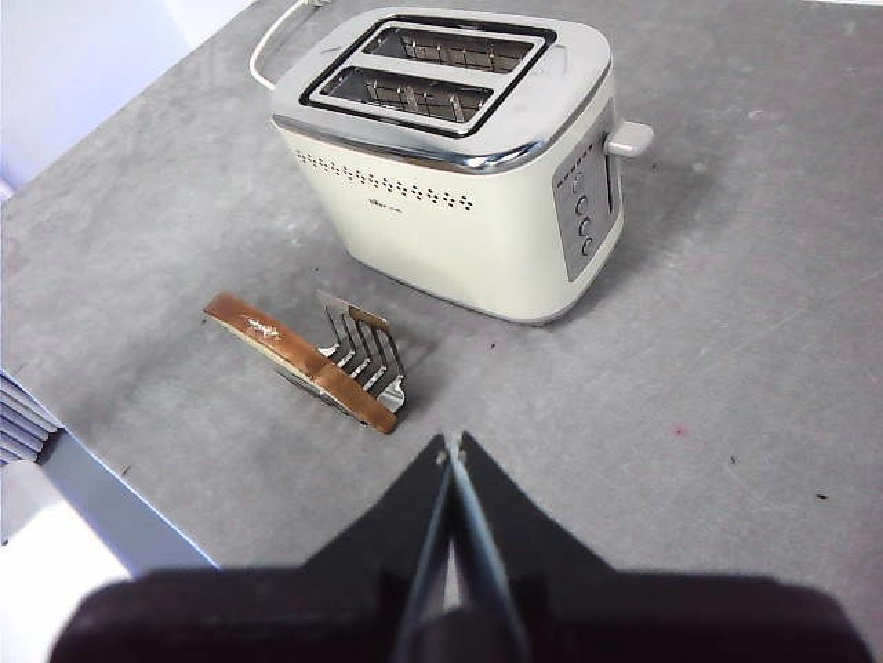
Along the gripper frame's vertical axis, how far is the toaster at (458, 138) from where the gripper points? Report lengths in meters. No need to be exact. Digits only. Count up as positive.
0.04
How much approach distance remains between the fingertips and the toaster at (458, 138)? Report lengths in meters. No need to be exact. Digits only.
0.30
